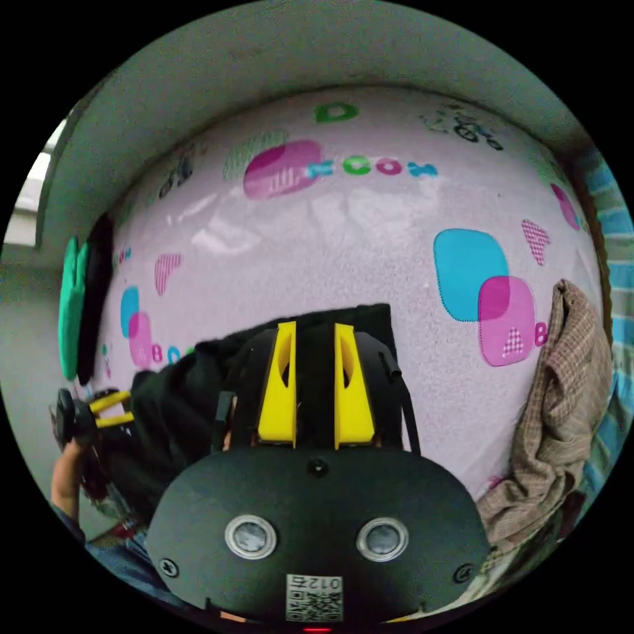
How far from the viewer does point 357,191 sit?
7.71 inches

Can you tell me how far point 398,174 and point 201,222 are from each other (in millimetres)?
303

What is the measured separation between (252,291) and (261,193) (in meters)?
0.143

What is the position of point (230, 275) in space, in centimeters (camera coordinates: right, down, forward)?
(-11.8, -6.2, 22.6)

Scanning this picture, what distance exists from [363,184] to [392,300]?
15.3 centimetres

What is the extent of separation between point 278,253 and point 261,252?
0.077ft

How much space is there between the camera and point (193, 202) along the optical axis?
0.246 meters

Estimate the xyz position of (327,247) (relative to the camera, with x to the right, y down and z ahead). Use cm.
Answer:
(1.1, -8.6, 20.3)

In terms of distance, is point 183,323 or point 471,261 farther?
point 183,323

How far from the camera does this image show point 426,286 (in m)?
0.185

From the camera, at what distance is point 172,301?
0.251m

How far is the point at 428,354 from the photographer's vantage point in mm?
186

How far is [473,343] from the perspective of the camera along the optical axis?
0.176 metres

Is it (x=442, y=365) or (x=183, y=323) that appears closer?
(x=442, y=365)

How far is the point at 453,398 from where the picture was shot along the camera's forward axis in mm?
180

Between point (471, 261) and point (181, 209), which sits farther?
point (181, 209)

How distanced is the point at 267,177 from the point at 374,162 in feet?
0.505

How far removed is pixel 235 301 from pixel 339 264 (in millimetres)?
139

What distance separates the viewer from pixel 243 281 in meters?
0.222

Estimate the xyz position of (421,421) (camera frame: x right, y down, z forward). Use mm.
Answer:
(126, 120, 186)

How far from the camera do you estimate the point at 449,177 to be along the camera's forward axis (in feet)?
0.567
